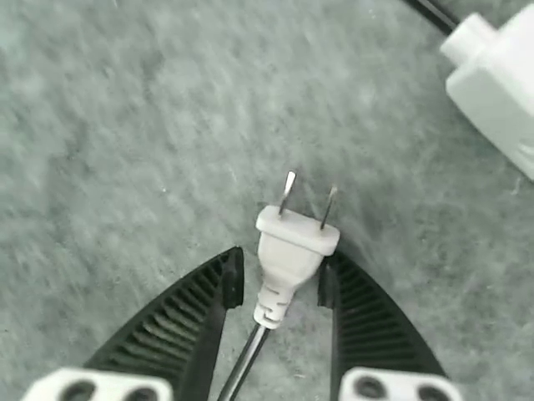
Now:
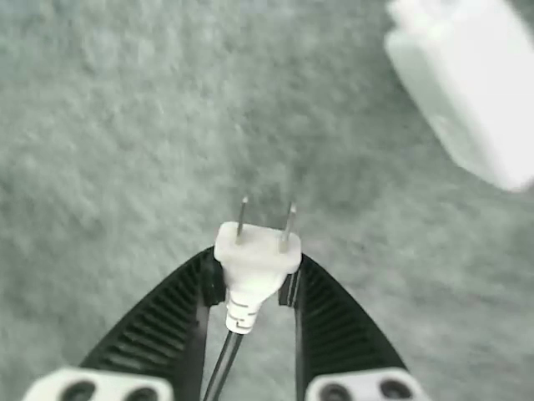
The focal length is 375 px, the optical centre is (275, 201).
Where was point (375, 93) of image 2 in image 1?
[445, 139]
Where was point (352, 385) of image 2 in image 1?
on the gripper
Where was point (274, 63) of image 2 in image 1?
[335, 122]
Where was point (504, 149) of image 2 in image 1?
out of view
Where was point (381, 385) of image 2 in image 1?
on the gripper
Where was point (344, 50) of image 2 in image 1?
[404, 101]
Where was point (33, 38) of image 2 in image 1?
[121, 125]
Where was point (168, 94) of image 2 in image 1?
[235, 163]
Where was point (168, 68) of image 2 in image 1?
[235, 138]
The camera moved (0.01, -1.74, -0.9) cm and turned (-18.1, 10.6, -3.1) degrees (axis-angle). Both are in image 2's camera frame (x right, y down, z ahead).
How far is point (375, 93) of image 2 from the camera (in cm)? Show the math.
Same point in image 1: (445, 139)
Lens distortion: small
Corrected for the turn = (445, 139) rotated by (18.1, -10.6, 3.1) degrees = (386, 23)
Disparity in y = 23 - 93 = -70 px
Pixels from centre = 23 - 201 = -178 px
Depth = (focal length * move down - pixels from centre * move ahead) / disparity = (375 * (-1.74) - (-178) * (-0.9)) / (-70) = (-652.5 - 160.2) / (-70) = -812.7 / (-70) = 11.6 cm
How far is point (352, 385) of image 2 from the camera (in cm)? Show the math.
Same point in image 1: it moves with the camera, so can't triangulate
Depth ~ 7.5 cm
